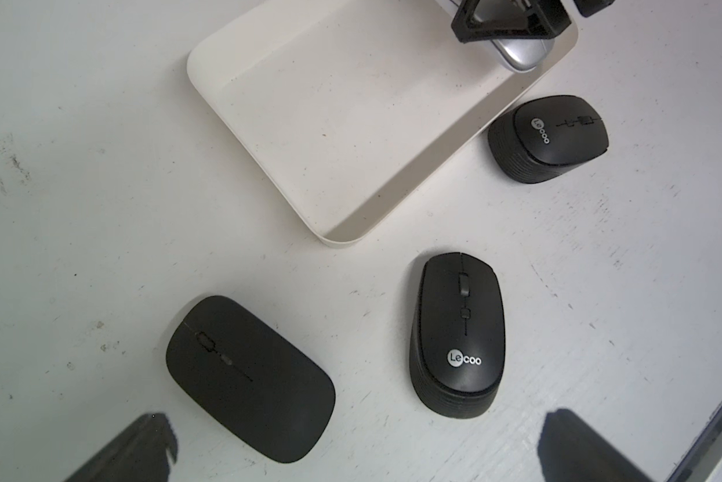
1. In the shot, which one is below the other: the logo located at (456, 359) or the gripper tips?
the gripper tips
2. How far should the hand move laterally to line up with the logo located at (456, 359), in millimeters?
right 58 mm
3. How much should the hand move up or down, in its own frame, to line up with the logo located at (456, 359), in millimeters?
down 97 mm
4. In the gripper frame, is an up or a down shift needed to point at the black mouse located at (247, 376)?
down
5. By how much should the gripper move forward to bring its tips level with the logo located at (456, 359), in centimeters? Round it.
approximately 11 cm
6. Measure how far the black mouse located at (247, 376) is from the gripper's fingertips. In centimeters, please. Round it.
approximately 17 cm
